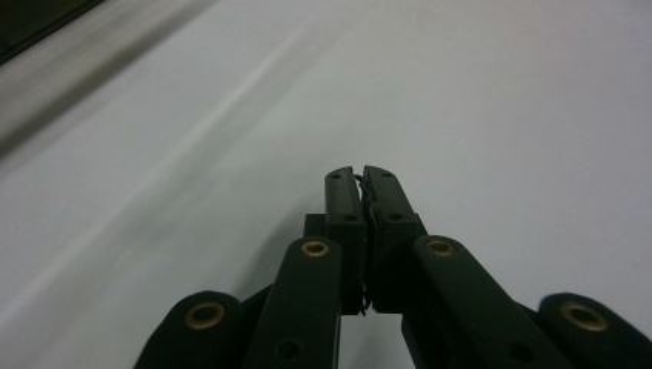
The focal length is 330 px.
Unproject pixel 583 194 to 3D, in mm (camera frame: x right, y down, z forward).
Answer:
(110, 4, 142)

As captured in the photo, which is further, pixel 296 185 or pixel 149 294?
pixel 296 185

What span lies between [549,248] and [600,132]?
2.80 inches

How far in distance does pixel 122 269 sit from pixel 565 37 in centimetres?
24.5

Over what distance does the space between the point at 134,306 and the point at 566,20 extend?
26.0cm

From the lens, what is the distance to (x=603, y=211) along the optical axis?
0.456 feet

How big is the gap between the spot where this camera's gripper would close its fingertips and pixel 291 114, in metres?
0.06

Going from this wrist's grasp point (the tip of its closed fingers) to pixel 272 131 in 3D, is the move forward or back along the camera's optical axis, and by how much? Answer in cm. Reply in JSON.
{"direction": "forward", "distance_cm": 3.1}

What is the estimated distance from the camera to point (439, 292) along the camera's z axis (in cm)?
6.1

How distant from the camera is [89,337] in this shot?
0.343 feet

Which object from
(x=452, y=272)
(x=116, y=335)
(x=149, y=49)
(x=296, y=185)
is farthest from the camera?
(x=149, y=49)

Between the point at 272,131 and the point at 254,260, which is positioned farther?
the point at 272,131

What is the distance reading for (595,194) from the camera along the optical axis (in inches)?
5.60

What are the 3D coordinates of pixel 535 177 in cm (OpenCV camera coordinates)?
(9.1, -0.3, 14.4)

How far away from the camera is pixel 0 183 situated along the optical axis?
12.5cm

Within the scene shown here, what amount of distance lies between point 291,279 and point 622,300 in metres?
0.13

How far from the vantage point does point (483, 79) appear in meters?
0.17

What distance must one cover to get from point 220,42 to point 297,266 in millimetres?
141

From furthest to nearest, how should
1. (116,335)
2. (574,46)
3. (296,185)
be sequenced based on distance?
(574,46), (296,185), (116,335)

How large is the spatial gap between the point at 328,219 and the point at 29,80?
158mm

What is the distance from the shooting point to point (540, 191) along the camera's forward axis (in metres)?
0.14

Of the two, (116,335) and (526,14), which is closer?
(116,335)

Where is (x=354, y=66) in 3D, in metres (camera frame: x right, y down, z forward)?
(0.014, -0.059, 0.165)

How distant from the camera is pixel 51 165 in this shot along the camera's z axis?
130 mm

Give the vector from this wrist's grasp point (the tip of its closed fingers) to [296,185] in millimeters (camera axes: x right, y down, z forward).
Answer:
(-22, -7, 20)

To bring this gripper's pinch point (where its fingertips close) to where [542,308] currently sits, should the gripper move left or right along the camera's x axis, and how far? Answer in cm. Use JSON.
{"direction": "right", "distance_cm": 2.9}

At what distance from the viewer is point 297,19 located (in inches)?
7.03
